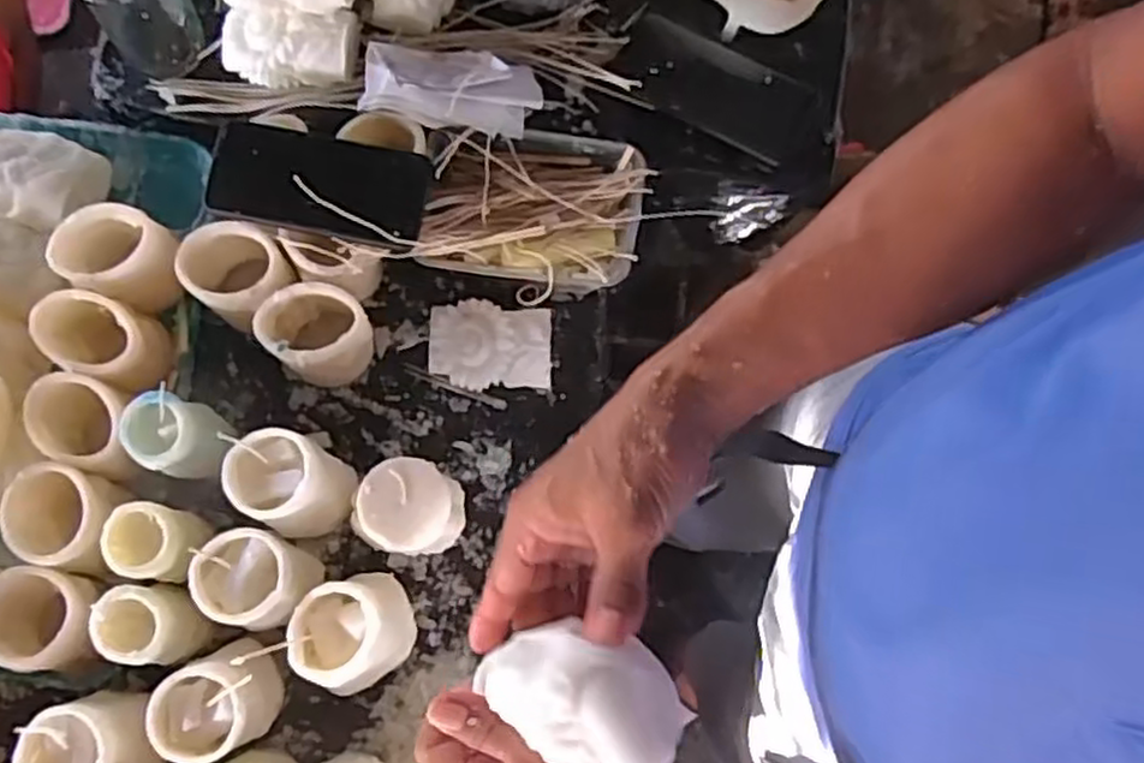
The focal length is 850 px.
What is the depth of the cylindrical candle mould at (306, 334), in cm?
64.9
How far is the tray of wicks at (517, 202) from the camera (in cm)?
65.1
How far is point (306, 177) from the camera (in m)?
0.604
